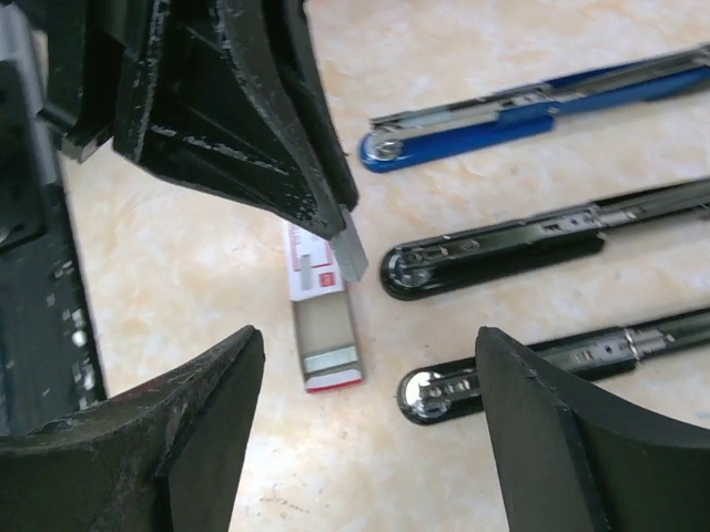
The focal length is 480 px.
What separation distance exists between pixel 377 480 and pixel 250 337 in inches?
8.09

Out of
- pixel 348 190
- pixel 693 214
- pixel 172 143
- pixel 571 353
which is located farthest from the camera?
pixel 693 214

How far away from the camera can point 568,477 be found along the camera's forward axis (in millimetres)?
77

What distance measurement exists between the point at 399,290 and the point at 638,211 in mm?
167

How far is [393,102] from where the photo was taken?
0.396 meters

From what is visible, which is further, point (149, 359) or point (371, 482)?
point (149, 359)

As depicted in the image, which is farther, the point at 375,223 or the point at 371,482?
the point at 375,223

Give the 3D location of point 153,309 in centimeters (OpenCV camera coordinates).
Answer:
(-15.0, 3.3, 36.6)

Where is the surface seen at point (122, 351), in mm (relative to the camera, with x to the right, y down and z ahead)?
(-169, 63, 359)

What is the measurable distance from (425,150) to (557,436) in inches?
12.13

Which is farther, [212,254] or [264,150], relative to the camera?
[212,254]

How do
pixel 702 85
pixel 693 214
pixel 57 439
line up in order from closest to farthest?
pixel 57 439
pixel 693 214
pixel 702 85

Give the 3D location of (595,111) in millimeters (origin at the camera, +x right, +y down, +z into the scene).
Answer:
(188, -121, 364)

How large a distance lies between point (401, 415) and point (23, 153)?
386mm

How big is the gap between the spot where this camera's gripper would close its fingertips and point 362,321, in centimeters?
18.9

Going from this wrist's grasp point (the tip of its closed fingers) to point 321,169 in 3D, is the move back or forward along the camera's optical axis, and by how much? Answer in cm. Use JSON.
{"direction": "forward", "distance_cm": 2.9}

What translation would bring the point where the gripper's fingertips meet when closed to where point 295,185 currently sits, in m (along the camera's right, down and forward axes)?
(-0.027, -0.051, 0.031)

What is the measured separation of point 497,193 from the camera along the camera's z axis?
1.159 ft

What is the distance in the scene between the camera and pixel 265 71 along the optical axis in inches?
5.72

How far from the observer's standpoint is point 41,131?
44.1 cm

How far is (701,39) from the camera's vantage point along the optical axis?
14.62 inches

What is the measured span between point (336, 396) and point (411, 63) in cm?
28.0

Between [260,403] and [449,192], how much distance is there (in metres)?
0.204

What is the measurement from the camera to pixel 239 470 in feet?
0.414

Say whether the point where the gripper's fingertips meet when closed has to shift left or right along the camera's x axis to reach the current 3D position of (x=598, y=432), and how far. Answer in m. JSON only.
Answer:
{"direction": "right", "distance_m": 0.030}

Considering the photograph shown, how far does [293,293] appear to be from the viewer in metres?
0.340

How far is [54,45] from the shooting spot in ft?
0.443
